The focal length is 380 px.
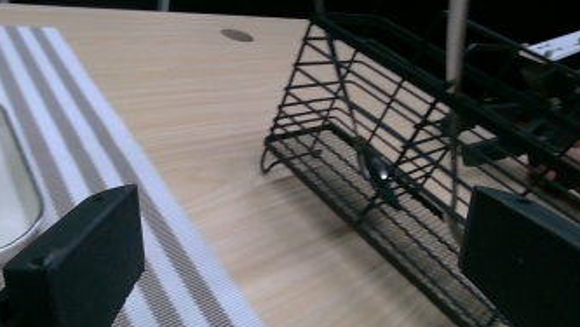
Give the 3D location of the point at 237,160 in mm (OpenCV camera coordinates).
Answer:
(-44, -2, 314)

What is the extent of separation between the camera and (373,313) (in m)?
0.230

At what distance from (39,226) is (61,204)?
0.072 feet

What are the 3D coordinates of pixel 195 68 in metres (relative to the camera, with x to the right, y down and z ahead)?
(-0.109, -0.109, 0.433)

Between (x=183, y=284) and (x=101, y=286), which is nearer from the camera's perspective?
(x=101, y=286)

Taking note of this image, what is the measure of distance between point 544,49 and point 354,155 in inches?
8.55

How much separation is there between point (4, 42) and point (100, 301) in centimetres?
40.2

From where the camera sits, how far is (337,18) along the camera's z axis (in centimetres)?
25.6

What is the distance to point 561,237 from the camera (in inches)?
2.81

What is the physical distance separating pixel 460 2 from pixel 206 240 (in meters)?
0.185

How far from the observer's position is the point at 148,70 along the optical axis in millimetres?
397

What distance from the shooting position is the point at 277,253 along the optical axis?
247 mm

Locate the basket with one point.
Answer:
(411, 178)

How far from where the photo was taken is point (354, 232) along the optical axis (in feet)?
0.938

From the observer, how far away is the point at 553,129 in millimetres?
371

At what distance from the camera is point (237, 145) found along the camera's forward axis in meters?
0.333

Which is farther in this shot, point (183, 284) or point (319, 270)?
point (319, 270)

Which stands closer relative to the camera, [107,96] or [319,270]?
[319,270]
